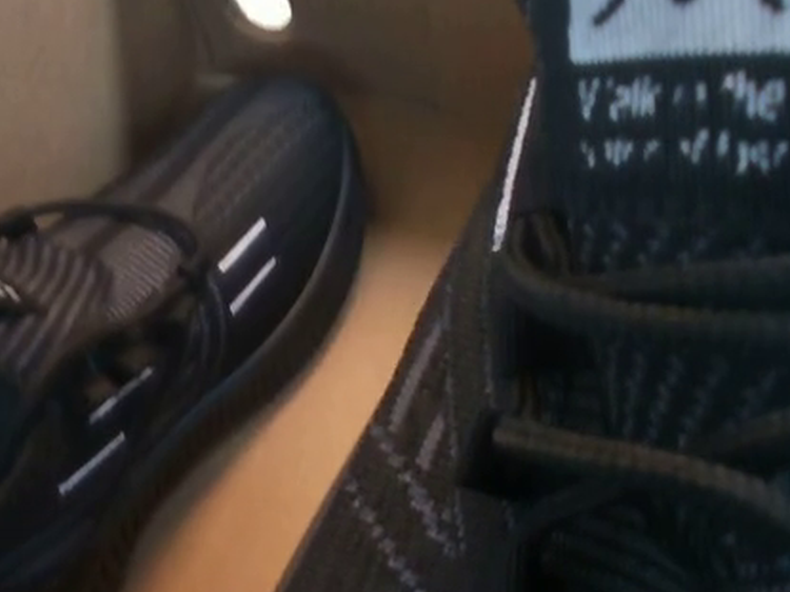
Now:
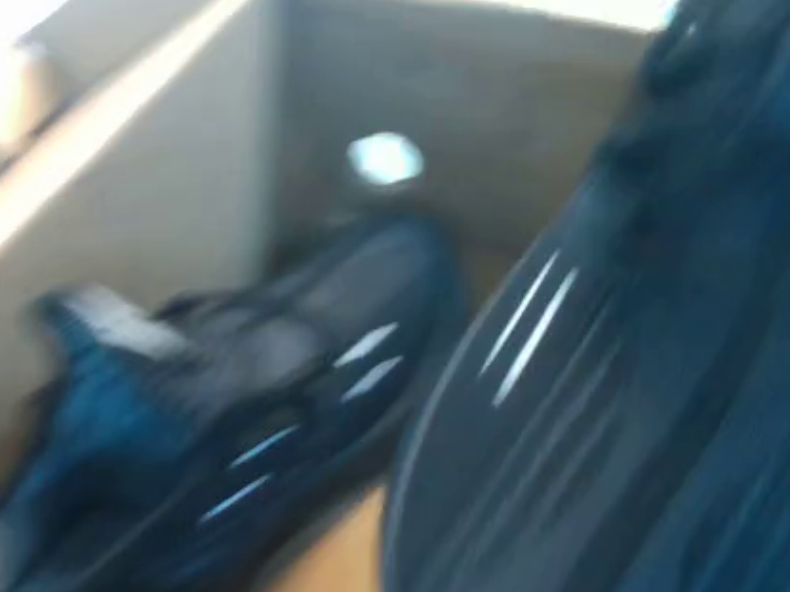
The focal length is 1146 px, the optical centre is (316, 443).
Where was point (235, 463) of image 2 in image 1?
[92, 418]
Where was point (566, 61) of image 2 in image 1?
out of view
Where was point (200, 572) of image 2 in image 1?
[66, 557]
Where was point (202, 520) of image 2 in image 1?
[56, 498]
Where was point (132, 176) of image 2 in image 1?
out of view
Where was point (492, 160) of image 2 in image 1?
out of view
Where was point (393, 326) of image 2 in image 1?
[273, 219]
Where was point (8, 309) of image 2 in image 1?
out of view
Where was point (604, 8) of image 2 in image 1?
out of view
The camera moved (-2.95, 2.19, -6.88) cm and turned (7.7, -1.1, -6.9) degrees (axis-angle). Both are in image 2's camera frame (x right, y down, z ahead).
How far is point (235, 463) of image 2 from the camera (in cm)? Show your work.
Match in image 1: (92, 418)
Lens distortion: small
Without the rotation = (92, 418) rotated by (-7.7, 1.1, 6.9) degrees = (109, 546)
Disparity in x = 109 − 235 = -126 px
Pixels from centre = 109 − 316 = -207 px
Depth = (focal length × move right − pixels from centre × move ahead) ÷ disparity = (1146 × (-2.95) − (-207) × (-6.88)) ÷ (-126) = (-3380.7 − 1424.16) ÷ (-126) = -4804.86 ÷ (-126) = 38.1 cm
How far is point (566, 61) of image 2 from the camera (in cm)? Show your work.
Match in image 1: out of view, so can't triangulate
Estimated depth ≈ 42.2 cm
